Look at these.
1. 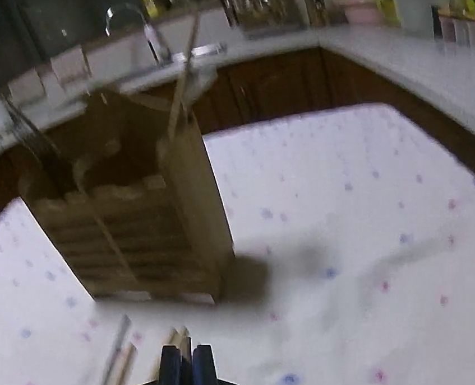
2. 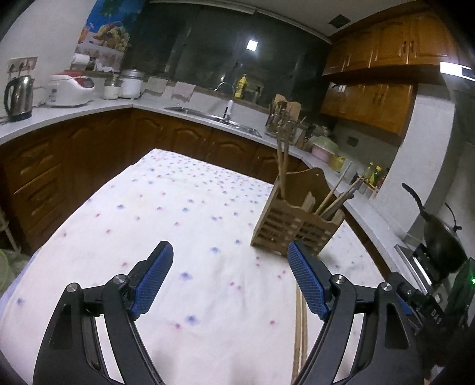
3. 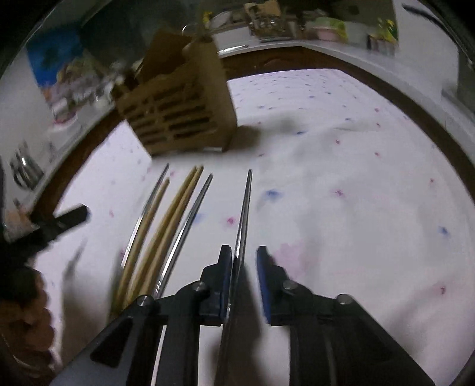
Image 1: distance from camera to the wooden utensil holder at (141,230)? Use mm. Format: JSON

{"value_mm": 249}

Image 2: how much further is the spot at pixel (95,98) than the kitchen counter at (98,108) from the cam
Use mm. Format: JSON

{"value_mm": 225}

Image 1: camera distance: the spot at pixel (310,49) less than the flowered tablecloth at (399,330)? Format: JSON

{"value": false}

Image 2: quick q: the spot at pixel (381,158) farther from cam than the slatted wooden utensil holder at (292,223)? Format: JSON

{"value": true}

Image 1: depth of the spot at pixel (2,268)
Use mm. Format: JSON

{"value_mm": 419}

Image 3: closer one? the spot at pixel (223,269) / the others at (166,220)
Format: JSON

{"value": "spot at pixel (223,269)"}

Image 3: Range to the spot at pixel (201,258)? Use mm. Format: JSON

{"value_mm": 141}

